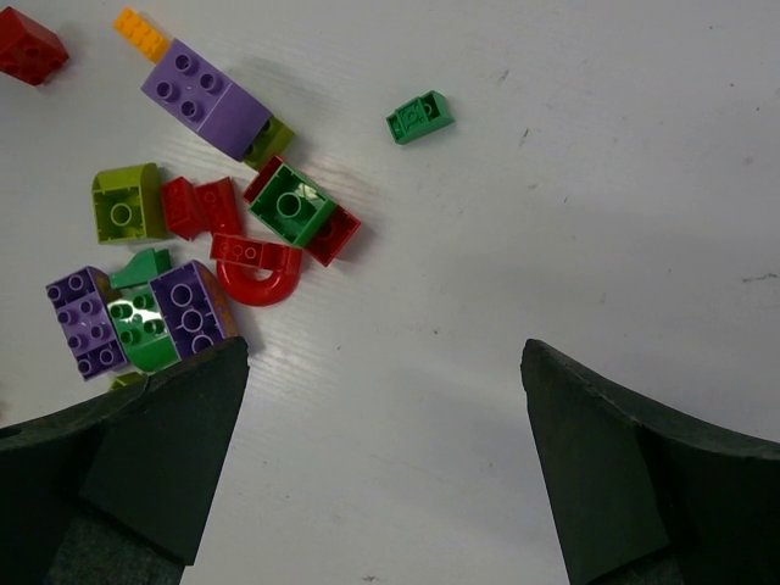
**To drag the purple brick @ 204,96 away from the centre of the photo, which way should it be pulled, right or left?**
left

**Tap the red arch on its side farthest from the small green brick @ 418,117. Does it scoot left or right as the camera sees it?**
right

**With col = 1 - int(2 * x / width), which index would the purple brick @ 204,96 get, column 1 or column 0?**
column 1

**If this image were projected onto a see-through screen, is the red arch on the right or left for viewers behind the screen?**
right

